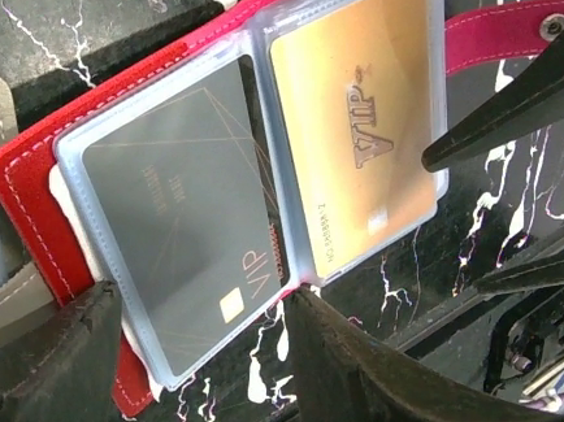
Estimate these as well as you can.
From which side of the photo should a sideways-moving cover start so that the gold card seen at (352, 122) stays visible longer than the grey card seen at (183, 205), right or left?
Answer:
left
Looking from the camera, where would a wedge on the grey card seen at (183, 205) stop it from drifting sideways into the gold card seen at (352, 122), left or right?
Answer:
right
